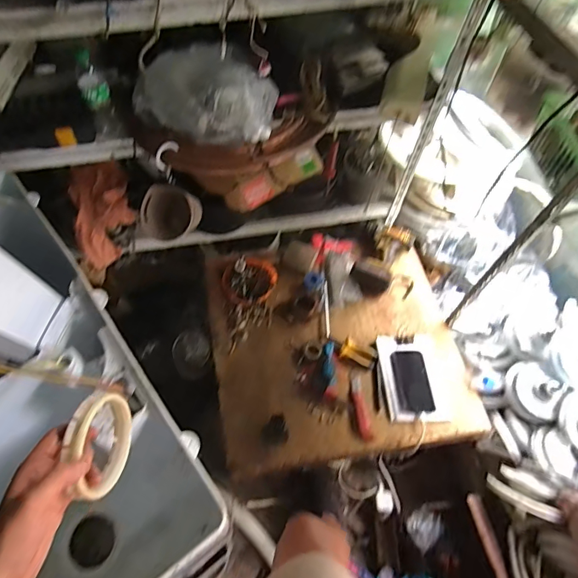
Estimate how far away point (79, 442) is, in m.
0.421
